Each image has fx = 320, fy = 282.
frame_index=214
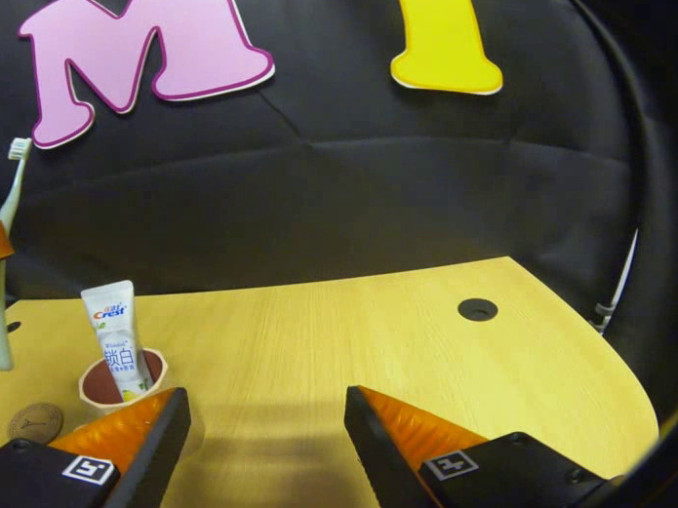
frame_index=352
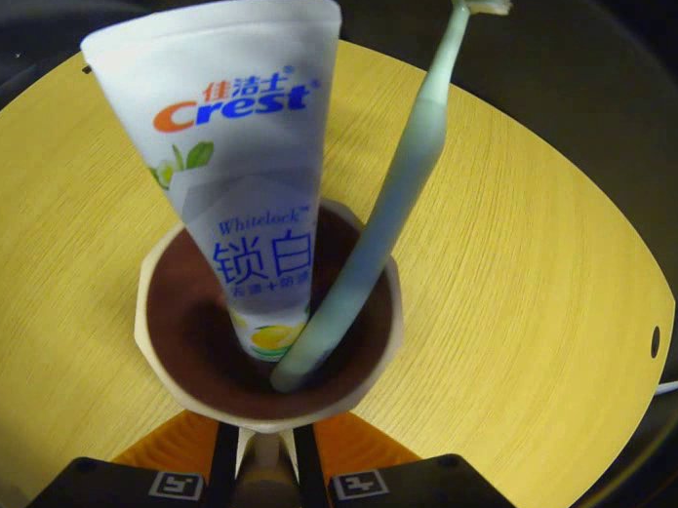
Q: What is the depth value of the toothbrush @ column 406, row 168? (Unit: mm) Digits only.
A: 76
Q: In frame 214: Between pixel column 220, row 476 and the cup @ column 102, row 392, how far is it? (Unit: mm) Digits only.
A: 123
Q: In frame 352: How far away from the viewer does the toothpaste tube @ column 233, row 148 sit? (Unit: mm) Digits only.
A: 49
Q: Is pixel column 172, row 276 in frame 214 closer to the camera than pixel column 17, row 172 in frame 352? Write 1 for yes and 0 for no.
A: 0
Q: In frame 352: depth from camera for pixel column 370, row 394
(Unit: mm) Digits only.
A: 178
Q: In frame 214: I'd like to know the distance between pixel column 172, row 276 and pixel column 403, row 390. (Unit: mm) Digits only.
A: 398
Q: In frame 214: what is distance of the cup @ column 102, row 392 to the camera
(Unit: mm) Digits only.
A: 170
